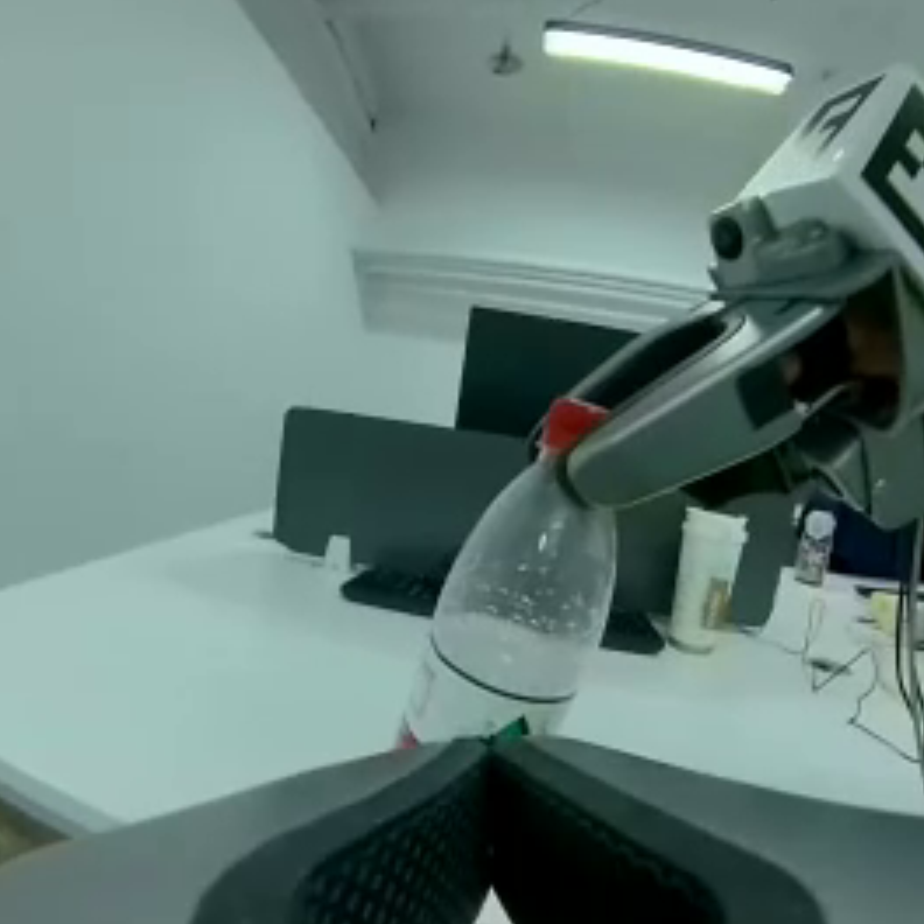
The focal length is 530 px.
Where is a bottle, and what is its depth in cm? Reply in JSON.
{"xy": [523, 607], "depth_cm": 17.1}
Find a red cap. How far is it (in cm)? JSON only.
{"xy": [572, 418], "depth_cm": 18.3}
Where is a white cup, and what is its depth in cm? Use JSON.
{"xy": [712, 537], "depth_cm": 67.0}
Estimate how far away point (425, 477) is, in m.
0.81
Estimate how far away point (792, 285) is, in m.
0.16
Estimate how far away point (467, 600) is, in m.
0.17
